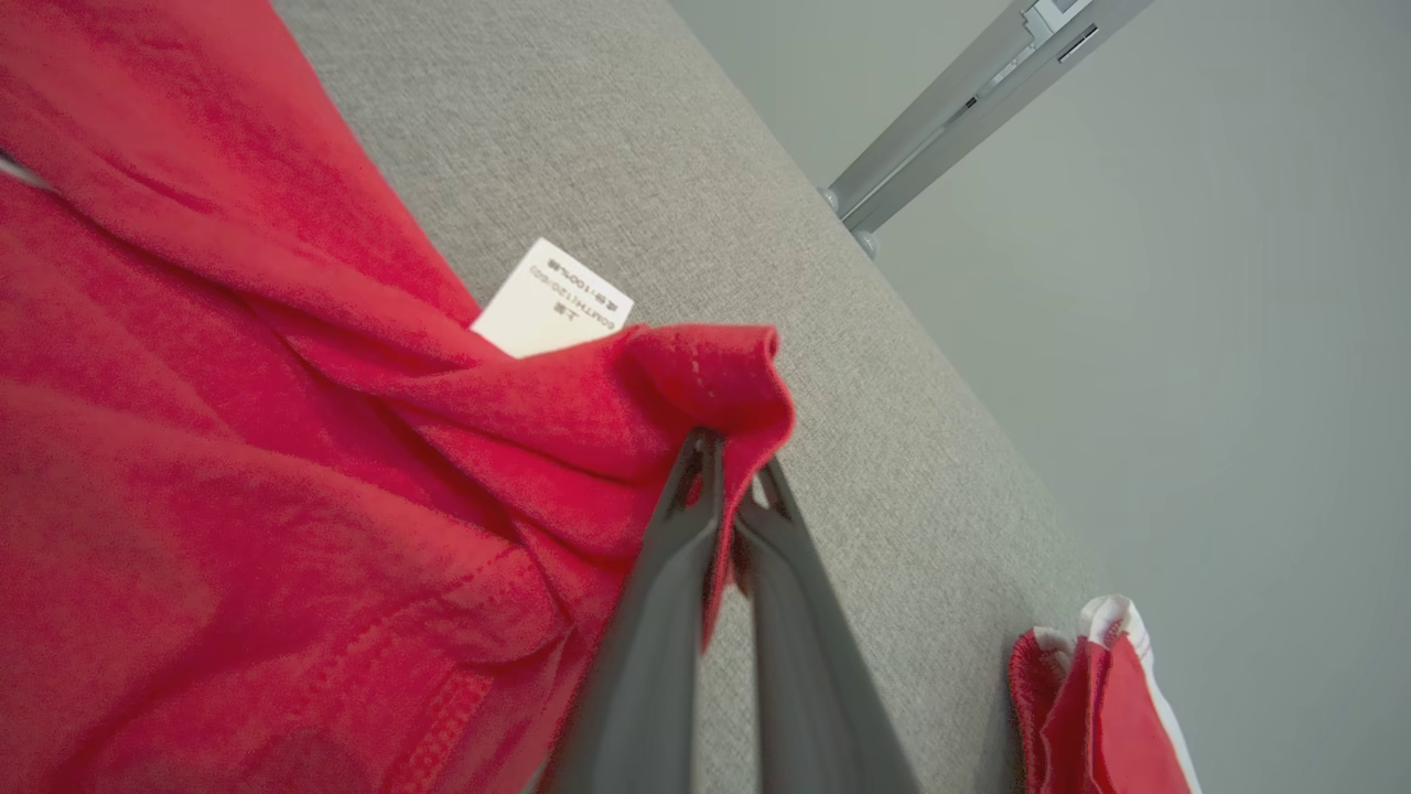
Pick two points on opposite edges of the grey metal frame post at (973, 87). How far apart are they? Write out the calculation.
True span ≈ 7.4 cm
Edges: (951, 64), (1004, 121)
Apparent span = √((1004 − 951)² + (121 − 64)²) = 78 px
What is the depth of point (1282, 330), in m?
0.45
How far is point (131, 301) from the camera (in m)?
0.09
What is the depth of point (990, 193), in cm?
53.5
